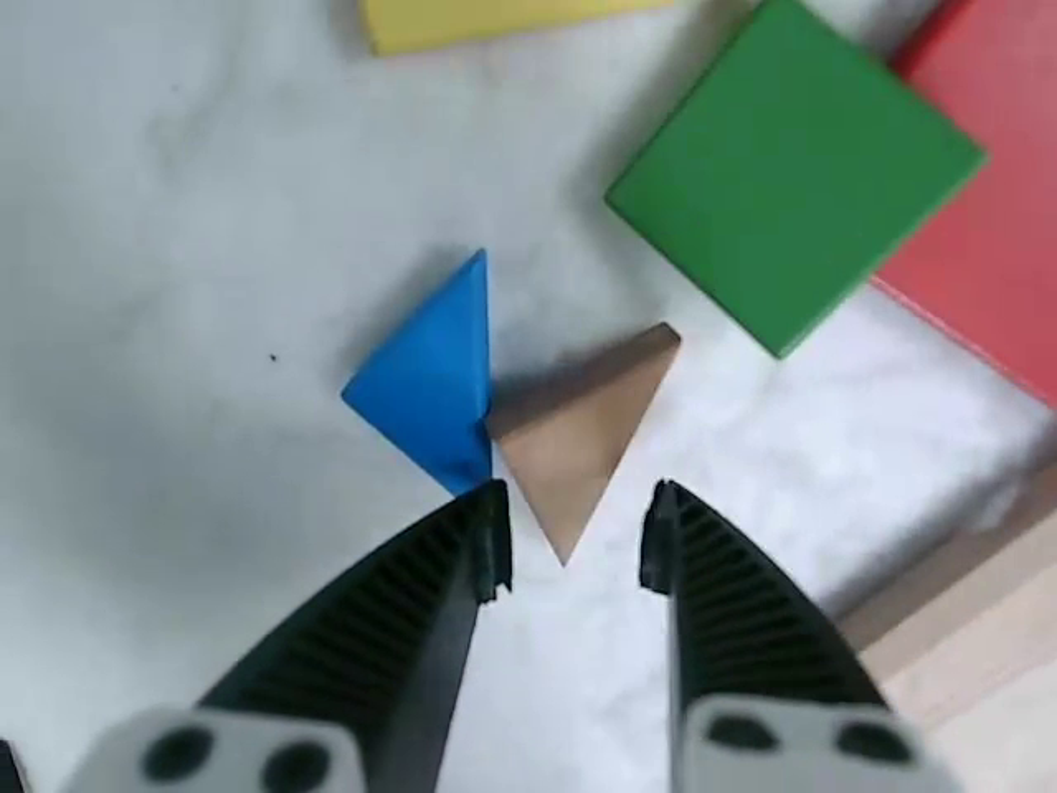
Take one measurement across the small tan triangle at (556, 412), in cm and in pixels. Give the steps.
Physical size ~ 2.5 cm
Endpoints: (514, 390), (626, 449)
Size in the image = sqrt((626 - 514)**2 + (449 - 390)**2) = 127 px
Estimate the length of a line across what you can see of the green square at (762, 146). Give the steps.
Physical size ~ 4.0 cm
Endpoints: (695, 85), (885, 258)
Size in the image = sqrt((885 - 695)**2 + (258 - 85)**2) = 257 px
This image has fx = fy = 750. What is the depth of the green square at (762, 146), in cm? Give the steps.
Distance from the camera = focal length * physical size / size in the image = 750 * 4.0 / 257 = 11.7 cm
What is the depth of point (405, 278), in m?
0.136
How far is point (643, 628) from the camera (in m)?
0.165
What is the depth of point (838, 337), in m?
0.137
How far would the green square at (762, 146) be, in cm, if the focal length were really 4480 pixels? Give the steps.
Distance from the camera = focal length * physical size / size in the image = 4480 * 4.0 / 257 = 69.7 cm
